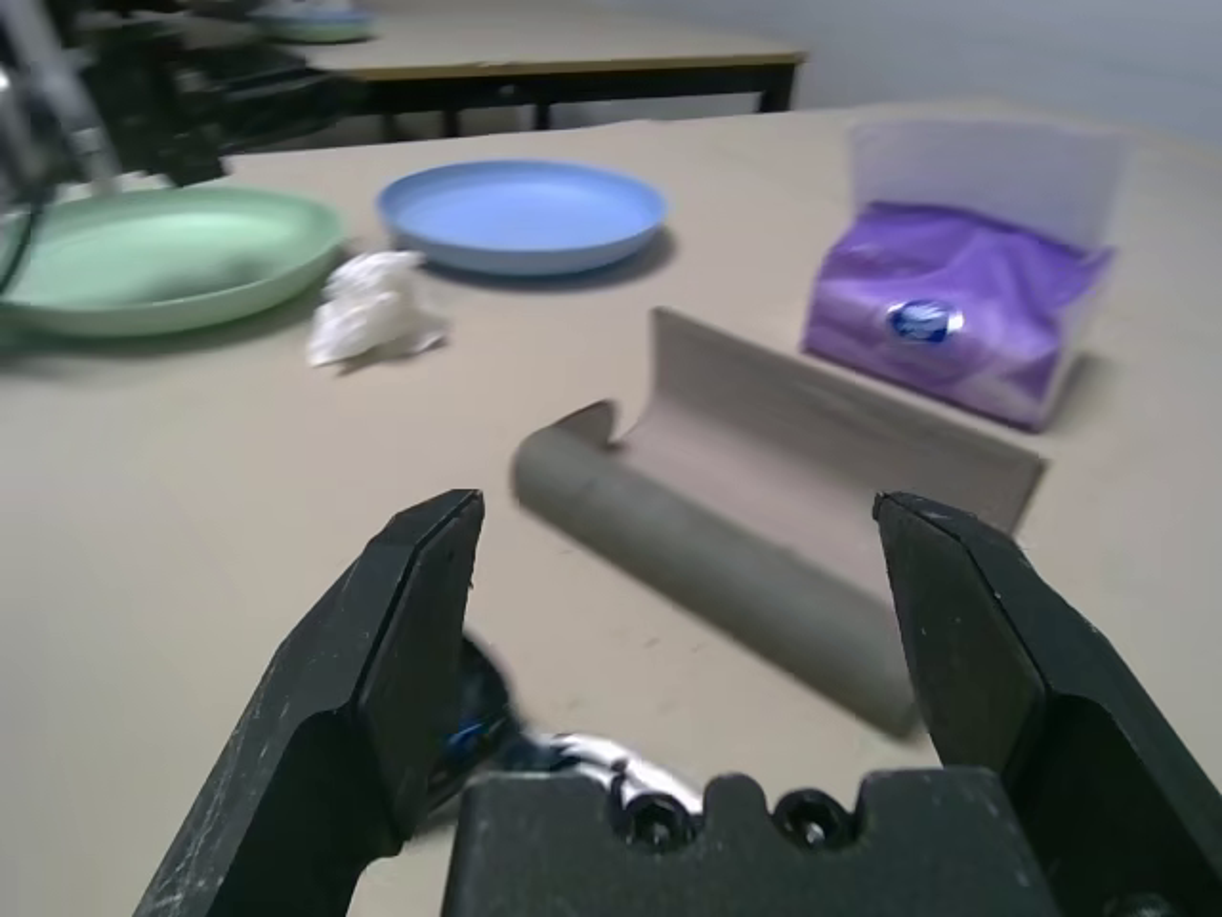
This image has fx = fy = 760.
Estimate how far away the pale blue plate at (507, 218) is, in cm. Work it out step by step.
True size: about 17.7 cm
Endpoints: (384, 218), (663, 218)
Apparent size = 663 - 384 = 279 px
Distance = focal length * true size / apparent size = 760 * 17.7 / 279 = 48.2 cm
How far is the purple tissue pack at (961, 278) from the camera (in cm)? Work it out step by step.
True size: about 11.7 cm
Endpoints: (932, 396), (1001, 122)
Apparent size = sqrt((1001 - 932)^2 + (396 - 122)^2) = 283 px
Distance = focal length * true size / apparent size = 760 * 11.7 / 283 = 31.4 cm
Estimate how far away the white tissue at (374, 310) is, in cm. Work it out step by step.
True size: about 4.7 cm
Endpoints: (367, 254), (380, 354)
Apparent size = sqrt((380 - 367)^2 + (354 - 254)^2) = 101 px
Distance = focal length * true size / apparent size = 760 * 4.7 / 101 = 35.4 cm
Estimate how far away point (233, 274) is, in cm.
42.1
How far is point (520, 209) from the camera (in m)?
0.528
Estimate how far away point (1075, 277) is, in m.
0.316
